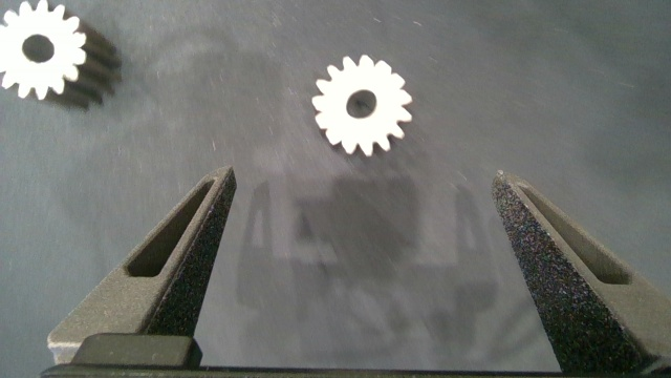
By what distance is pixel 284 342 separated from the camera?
0.172 m

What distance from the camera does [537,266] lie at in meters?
0.095

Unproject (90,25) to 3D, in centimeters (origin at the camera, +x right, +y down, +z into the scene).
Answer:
(-12.5, -8.3, 17.2)

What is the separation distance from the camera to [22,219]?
0.558 feet

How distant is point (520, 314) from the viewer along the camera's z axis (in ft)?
0.577

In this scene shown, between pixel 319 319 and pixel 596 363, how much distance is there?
12.3cm

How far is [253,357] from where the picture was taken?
17.2 centimetres

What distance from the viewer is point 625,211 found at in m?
0.178

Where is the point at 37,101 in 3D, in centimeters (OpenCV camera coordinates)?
(-15.1, -4.4, 17.1)

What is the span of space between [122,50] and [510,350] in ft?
0.828

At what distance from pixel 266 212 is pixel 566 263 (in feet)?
0.423

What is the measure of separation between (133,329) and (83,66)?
14.3 cm

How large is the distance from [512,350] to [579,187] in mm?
92

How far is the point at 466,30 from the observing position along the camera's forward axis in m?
0.176

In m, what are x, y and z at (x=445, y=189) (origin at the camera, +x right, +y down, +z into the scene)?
(0.057, 0.000, 0.176)

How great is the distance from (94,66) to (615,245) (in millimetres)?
276

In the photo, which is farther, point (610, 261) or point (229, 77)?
point (229, 77)

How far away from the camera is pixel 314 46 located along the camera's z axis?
17.4 centimetres

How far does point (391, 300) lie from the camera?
174mm
